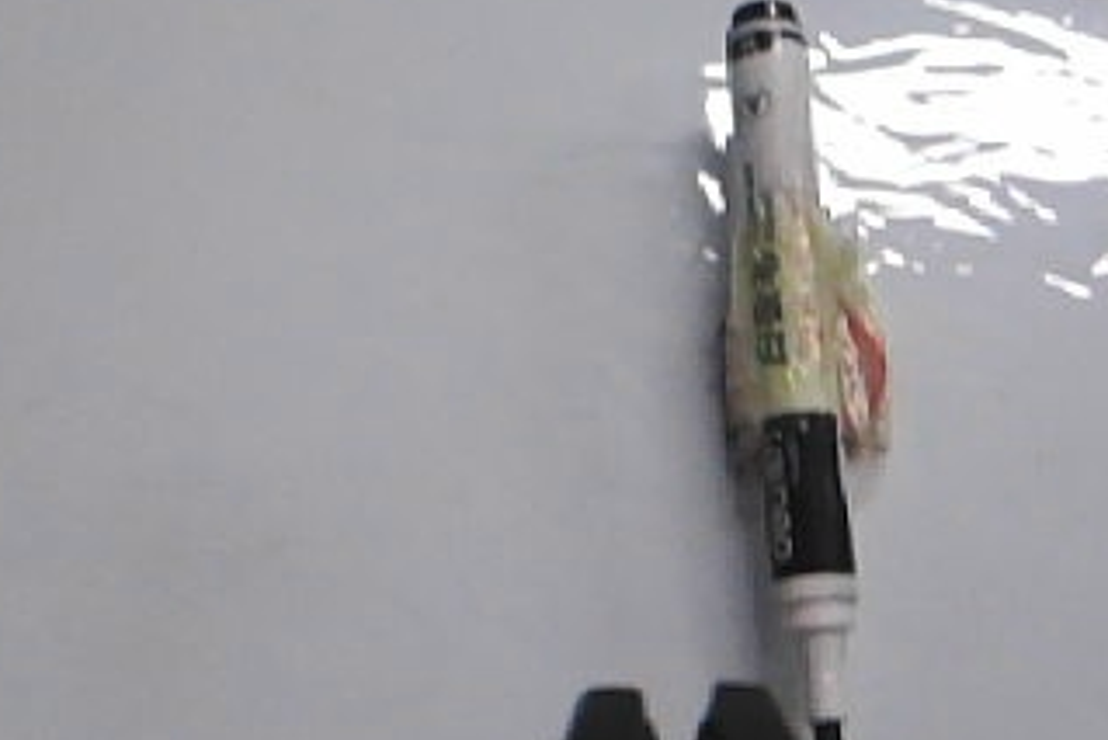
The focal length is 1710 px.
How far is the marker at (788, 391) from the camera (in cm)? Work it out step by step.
Real span ≈ 12.0 cm
Edge pixels: (771, 1), (800, 657)
Apparent span = √((800 − 771)² + (657 − 1)²) = 657 px
Depth = focal length × real span ÷ apparent span = 1710 × 12.0 ÷ 657 = 31.2 cm
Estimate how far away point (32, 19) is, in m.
0.35
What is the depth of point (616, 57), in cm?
34.8
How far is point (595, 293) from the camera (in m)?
0.33
